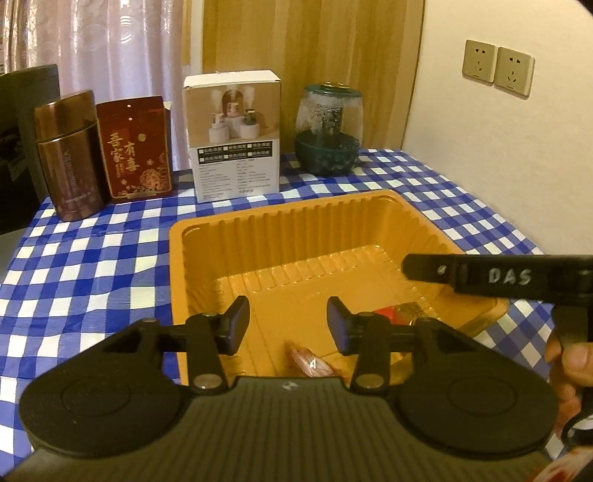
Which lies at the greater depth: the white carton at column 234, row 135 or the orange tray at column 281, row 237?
The more distant is the white carton.
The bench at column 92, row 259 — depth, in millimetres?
I'd estimate 293mm.
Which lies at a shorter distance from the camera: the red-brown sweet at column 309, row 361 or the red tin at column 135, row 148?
I'd say the red-brown sweet.
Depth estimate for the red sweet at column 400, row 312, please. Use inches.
About 9.3in.
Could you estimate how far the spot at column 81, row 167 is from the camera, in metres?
I'd estimate 0.328m.
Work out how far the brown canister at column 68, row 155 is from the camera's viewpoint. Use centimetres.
Estimated at 30.2cm.
